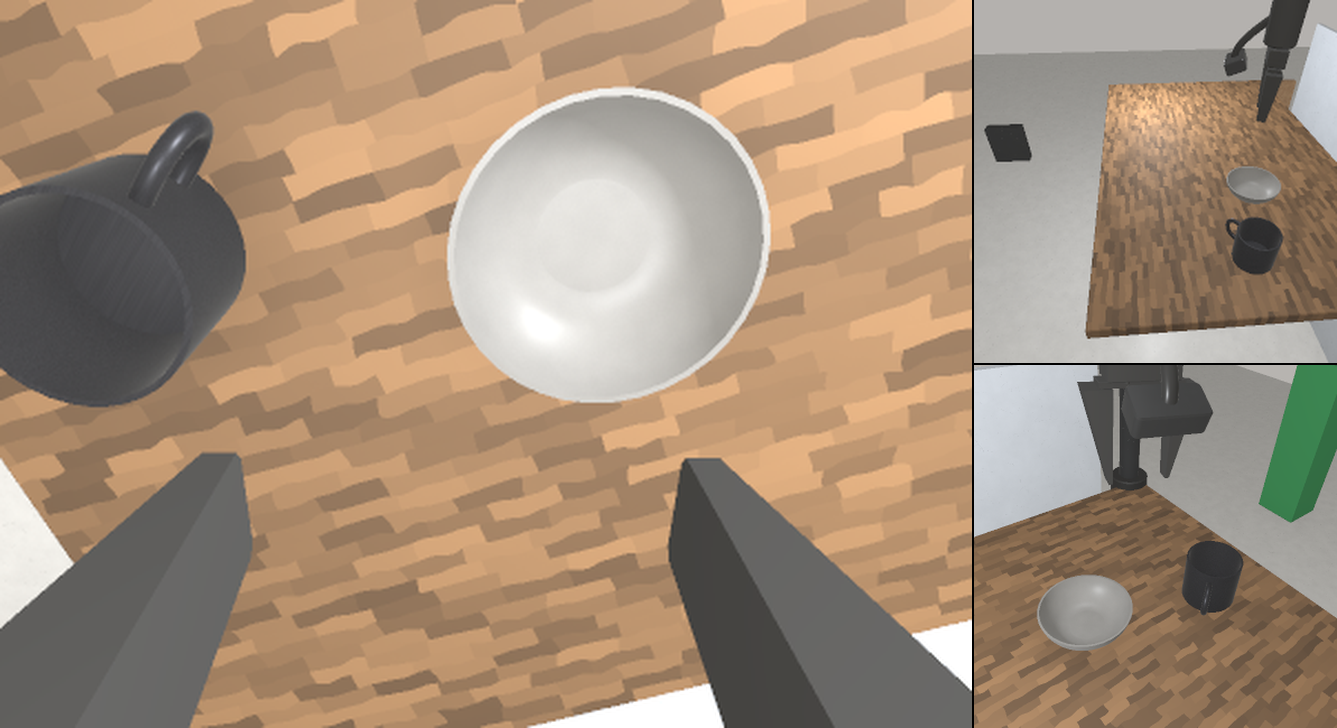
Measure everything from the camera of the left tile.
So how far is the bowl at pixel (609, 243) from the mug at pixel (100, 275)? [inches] 9.8 inches
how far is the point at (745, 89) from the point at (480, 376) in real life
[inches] 7.3 inches
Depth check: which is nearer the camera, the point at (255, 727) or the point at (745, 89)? the point at (745, 89)
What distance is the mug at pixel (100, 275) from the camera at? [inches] 14.1 inches
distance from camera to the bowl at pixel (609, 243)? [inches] 14.2 inches
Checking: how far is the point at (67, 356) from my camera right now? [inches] 12.8 inches
